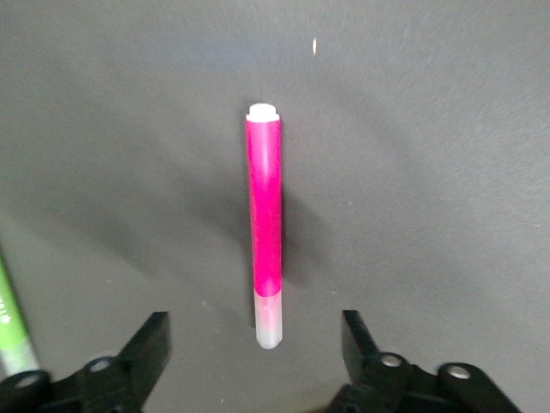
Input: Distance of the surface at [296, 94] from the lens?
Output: 6.1 inches
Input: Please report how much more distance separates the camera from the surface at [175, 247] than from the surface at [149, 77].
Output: 1.2 inches
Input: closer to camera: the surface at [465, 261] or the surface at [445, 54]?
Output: The surface at [445, 54]
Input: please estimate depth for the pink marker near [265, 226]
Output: 6.6 inches
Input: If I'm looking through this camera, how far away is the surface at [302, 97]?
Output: 6.1 inches
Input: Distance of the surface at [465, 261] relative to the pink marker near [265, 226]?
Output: 4.2 inches
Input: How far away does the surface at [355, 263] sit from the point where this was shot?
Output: 7.1 inches
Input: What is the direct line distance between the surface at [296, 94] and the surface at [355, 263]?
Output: 3.7 inches
